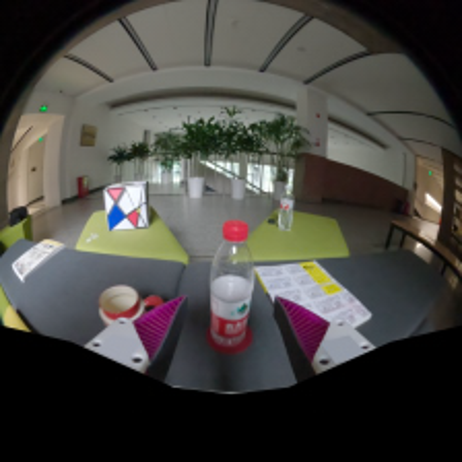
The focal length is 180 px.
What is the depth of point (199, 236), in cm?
185.8
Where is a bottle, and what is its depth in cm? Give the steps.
Position in the image: (232, 275)
Opposite edges: (210, 285), (252, 287)
Apparent span = √((252 − 210)² + (287 − 285)²) = 42 px
Real span ≈ 5.6 cm
Distance from the camera = focal length × real span / apparent span = 180 × 5.6 / 42 = 24.0 cm
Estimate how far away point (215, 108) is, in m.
5.235
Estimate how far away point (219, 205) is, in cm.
316.3
